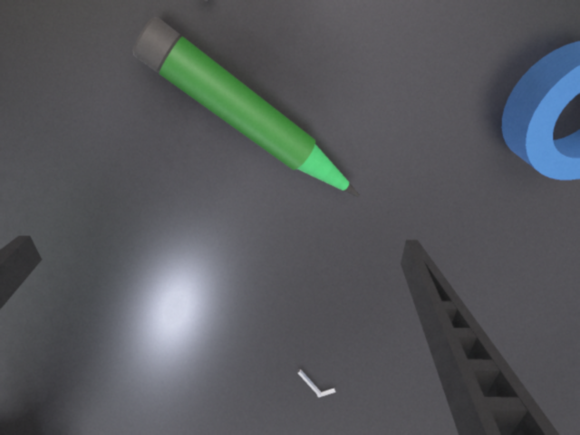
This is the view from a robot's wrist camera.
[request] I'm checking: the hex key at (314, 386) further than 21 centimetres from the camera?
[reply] yes
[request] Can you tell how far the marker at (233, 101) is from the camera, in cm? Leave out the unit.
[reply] 13.8
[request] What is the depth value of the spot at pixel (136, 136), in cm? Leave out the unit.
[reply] 16.0
